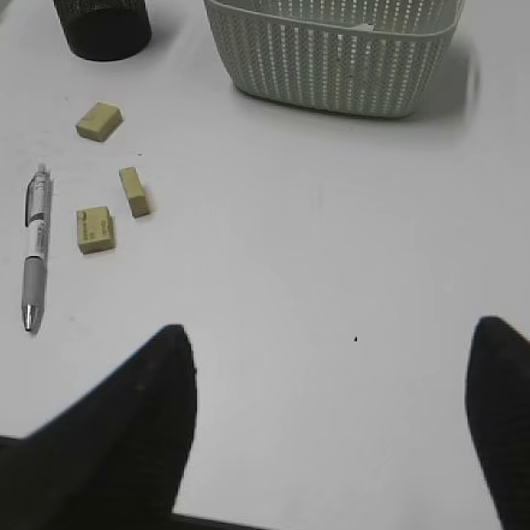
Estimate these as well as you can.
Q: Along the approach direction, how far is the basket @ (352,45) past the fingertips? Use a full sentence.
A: Depth-wise, along the approach, the basket @ (352,45) lies in front of the fingers by 36.2cm.
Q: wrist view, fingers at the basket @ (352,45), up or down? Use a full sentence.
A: Going by the hand-eye camera, the hand must shift toward the basket @ (352,45) up.
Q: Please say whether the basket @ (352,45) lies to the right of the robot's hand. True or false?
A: true
